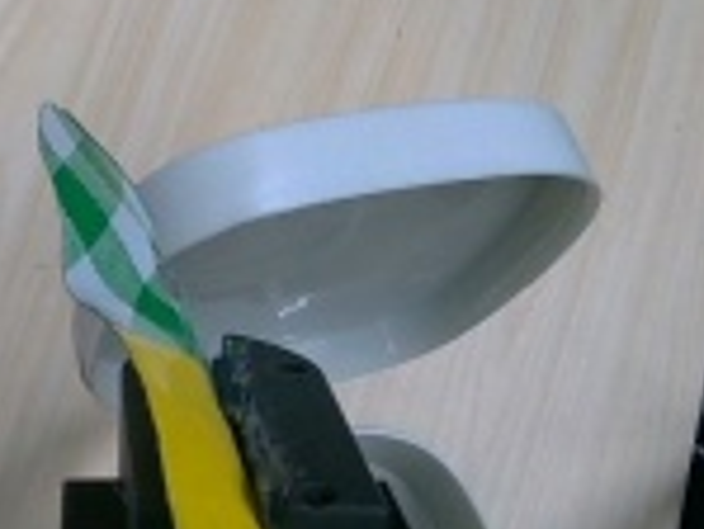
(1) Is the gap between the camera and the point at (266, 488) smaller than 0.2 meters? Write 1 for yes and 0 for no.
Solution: 1
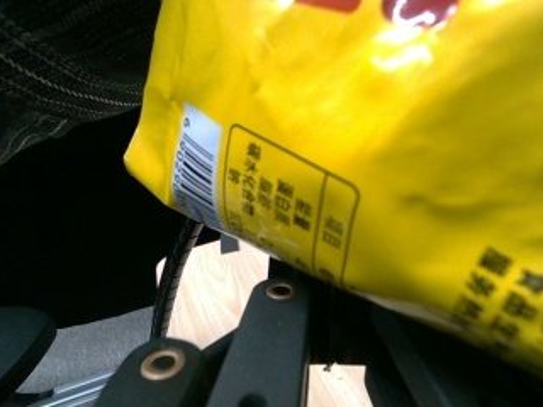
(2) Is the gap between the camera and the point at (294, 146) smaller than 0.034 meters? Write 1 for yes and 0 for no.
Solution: 0
